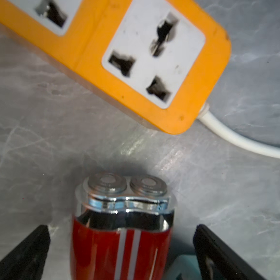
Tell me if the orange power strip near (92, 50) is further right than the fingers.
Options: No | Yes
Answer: No
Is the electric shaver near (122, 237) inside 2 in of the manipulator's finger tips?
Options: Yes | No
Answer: Yes
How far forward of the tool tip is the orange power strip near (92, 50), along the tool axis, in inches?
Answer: 0.4 in
